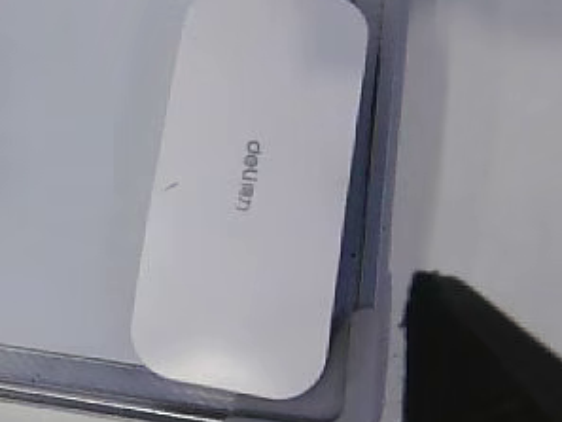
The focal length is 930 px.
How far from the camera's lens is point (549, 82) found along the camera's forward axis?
33.2 cm

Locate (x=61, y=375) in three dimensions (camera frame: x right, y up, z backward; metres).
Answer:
(-0.074, -0.056, -0.314)

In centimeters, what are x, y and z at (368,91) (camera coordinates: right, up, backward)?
(2.9, 4.0, -31.5)

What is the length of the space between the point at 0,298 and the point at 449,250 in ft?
0.511

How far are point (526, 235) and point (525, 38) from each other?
0.226 feet

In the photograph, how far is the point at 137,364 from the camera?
31.5 cm

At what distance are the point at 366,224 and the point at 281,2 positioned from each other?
3.13 inches

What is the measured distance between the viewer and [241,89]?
29.8cm

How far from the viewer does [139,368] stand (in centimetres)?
31.2

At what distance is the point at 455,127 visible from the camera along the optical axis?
332mm

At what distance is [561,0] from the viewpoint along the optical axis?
336mm

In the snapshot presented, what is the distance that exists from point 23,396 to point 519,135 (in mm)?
192

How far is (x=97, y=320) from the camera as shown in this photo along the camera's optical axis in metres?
0.318

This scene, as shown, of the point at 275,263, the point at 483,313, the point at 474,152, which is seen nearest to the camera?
the point at 483,313

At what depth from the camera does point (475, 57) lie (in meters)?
0.335

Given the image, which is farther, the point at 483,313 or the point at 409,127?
the point at 409,127

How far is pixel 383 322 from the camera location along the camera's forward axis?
0.317 m

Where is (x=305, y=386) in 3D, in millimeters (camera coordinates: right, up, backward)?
(7, -53, -287)

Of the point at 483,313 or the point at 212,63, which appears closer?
the point at 483,313

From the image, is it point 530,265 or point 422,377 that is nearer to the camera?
point 422,377

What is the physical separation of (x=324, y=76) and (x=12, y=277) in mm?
130

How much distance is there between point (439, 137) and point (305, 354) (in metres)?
0.095

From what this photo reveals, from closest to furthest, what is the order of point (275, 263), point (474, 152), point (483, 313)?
point (483, 313) < point (275, 263) < point (474, 152)
